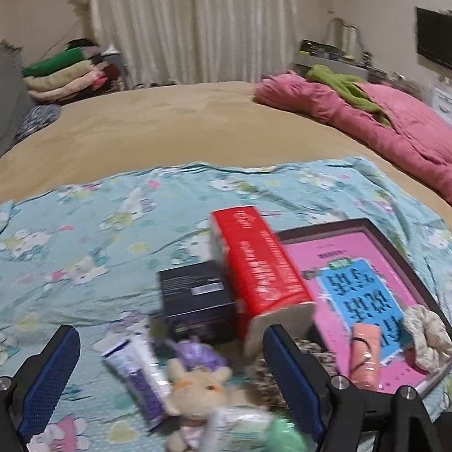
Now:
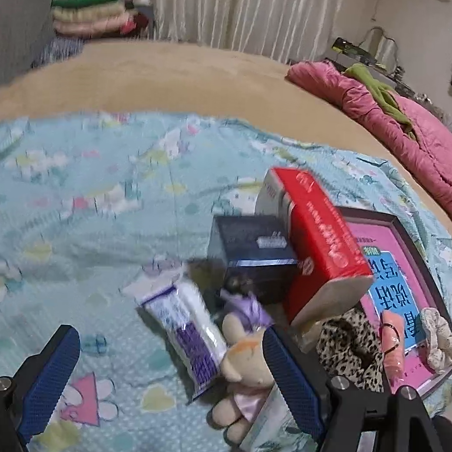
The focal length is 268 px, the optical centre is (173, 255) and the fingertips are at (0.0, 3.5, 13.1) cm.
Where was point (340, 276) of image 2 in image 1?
[269, 309]
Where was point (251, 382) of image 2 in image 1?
[189, 415]
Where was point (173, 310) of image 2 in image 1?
[126, 359]
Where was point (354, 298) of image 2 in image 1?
[300, 324]
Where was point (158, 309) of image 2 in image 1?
[114, 360]
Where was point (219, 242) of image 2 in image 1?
[162, 296]
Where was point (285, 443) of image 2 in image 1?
out of view
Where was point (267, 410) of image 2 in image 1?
[206, 439]
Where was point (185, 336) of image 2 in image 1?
[137, 380]
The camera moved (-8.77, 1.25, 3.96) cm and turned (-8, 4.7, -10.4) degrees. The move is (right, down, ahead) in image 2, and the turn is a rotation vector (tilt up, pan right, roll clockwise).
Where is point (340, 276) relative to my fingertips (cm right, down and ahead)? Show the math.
Match in image 1: (269, 309)
Lens distortion: too large to triangulate
Estimated depth ≈ 20.4 cm
Right of the camera ≈ 14.8 cm
Down from the camera ≈ 1.8 cm
Offset = (right, down, depth) − fingertips = (14.8, 1.8, 20.4) − (0.0, 3.5, 13.1) = (14.8, -1.7, 7.3) cm
Between the fingers? no
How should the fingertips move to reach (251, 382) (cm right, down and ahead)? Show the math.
Match in image 1: (189, 415)
Lens distortion: too large to triangulate
Estimated depth ≈ 18.6 cm
Right of the camera ≈ 6.1 cm
Down from the camera ≈ 9.9 cm
Offset = (right, down, depth) − fingertips = (6.1, 9.9, 18.6) − (0.0, 3.5, 13.1) = (6.1, 6.4, 5.5) cm
Between the fingers? no
